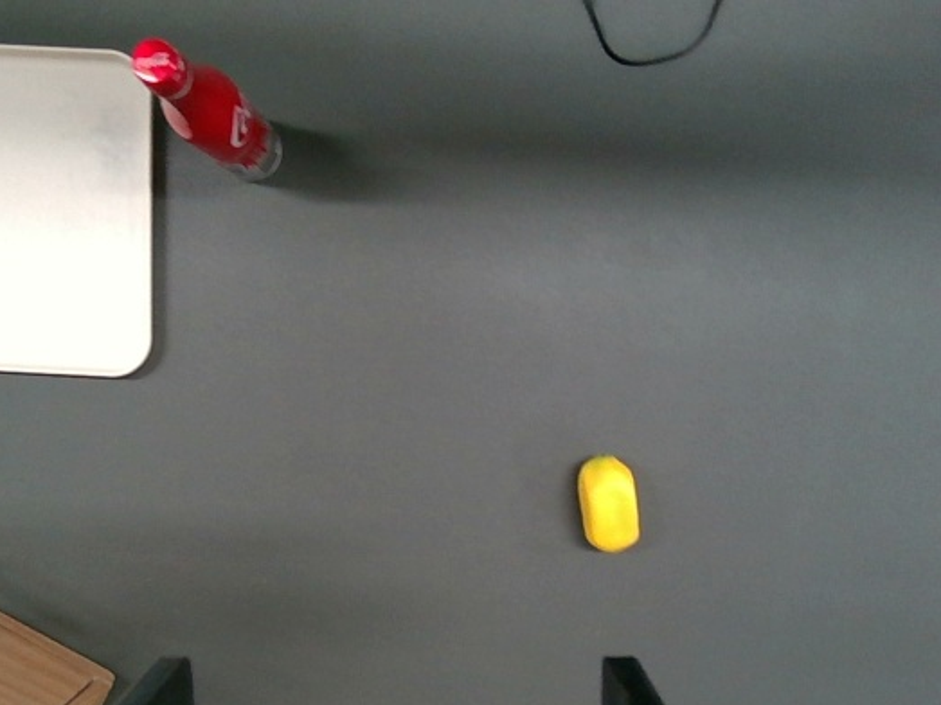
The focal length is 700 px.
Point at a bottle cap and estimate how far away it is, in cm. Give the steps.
Location: (159, 63)
Endpoints: (145, 84), (177, 52)
Apparent span = sqrt((177 - 145)^2 + (84 - 52)^2) = 45 px
Real span ≈ 2.6 cm
Depth = focal length * real span / apparent span = 700 * 2.6 / 45 = 40.4 cm
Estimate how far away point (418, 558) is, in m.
0.614
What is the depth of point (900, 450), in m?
0.600
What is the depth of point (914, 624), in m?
0.619
